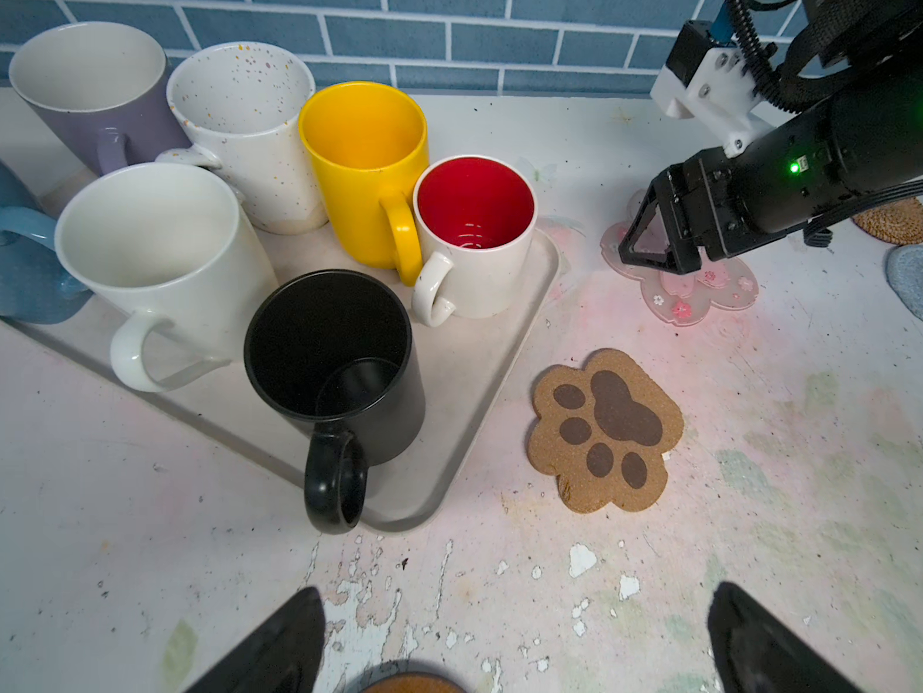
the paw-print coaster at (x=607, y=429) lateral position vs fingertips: 7.0 cm right
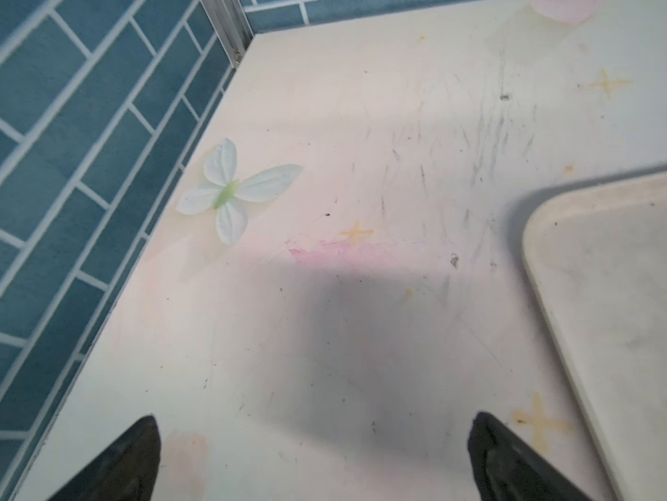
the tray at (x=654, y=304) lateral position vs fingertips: 16.9 cm right
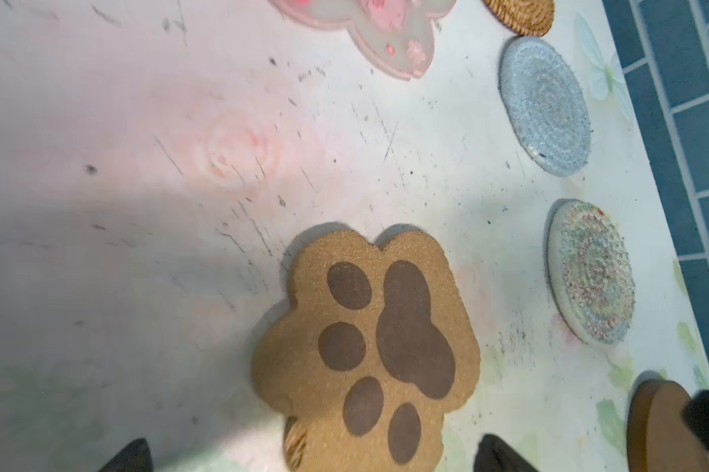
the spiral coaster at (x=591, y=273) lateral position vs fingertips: 20.6 cm right
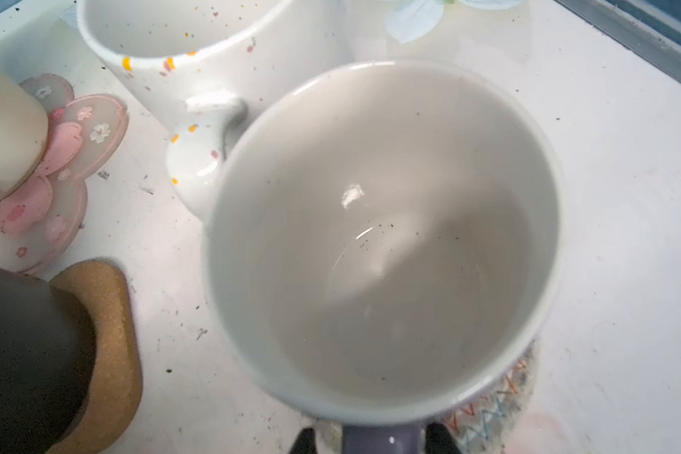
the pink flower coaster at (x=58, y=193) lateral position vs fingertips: 18.7 cm left
